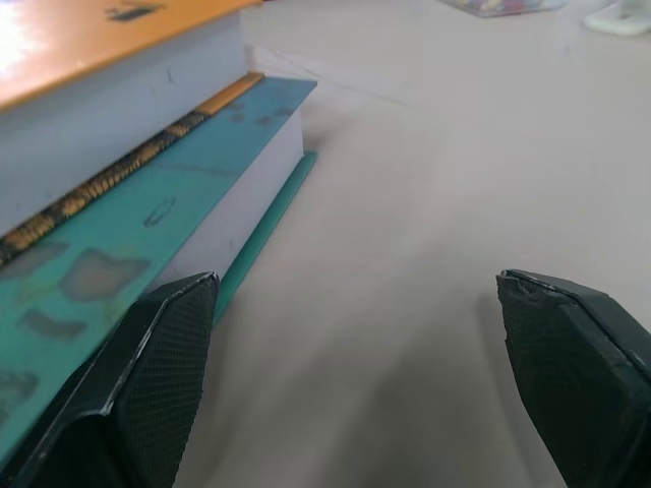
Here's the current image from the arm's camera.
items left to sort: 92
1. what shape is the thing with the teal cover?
it's a thick rectangular block shape.
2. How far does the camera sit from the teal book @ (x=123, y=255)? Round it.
9 centimeters
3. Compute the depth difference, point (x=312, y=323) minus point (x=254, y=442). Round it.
2 centimeters
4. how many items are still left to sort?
92 items
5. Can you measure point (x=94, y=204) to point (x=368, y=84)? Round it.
17 centimeters
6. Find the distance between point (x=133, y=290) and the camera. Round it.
8 centimeters
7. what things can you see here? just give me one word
books
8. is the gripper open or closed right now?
it's open
